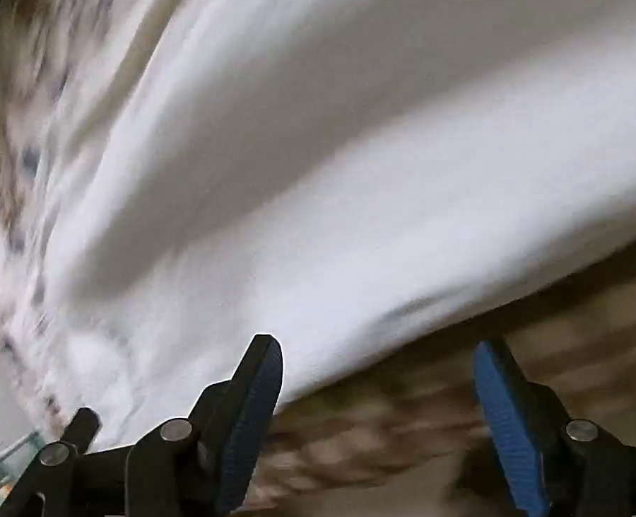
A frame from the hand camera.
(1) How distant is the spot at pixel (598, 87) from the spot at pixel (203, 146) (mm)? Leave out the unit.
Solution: 141
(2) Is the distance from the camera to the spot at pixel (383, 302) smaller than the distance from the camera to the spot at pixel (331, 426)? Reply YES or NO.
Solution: YES
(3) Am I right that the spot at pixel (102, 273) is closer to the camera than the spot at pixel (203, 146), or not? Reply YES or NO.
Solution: NO
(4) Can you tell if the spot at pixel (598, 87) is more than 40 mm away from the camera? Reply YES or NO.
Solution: YES
